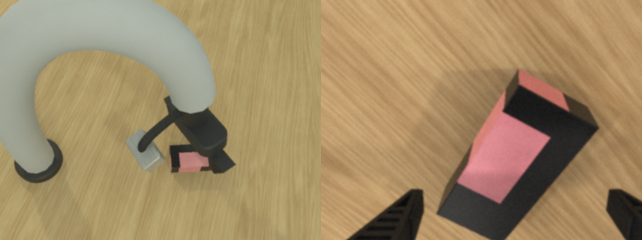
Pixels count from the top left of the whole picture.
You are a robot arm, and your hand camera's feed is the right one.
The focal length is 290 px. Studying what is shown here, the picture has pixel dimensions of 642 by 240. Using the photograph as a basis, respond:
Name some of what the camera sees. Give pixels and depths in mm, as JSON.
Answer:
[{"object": "box", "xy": [516, 157], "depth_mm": 164}]

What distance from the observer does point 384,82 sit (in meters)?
0.18

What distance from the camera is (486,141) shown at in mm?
161

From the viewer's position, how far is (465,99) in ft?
0.60

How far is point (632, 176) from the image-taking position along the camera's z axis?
195mm

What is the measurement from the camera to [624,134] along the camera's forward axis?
18.1 cm

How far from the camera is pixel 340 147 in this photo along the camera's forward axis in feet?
0.69
